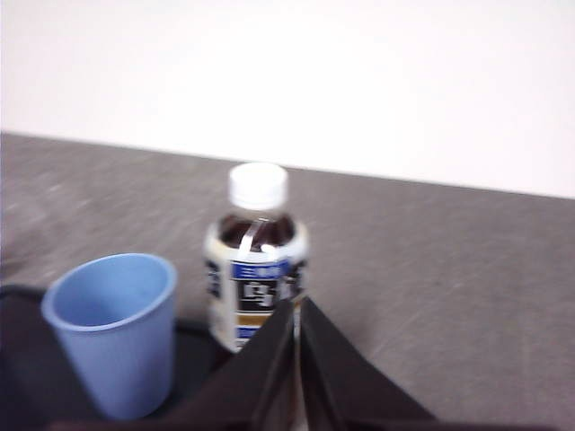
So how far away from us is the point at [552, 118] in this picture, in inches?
24.9 in
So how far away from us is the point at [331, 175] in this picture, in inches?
29.0 in
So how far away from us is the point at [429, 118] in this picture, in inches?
26.3 in
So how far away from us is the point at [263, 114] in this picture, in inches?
28.4 in
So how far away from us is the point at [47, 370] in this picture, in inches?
13.6 in
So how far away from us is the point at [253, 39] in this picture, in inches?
26.0 in
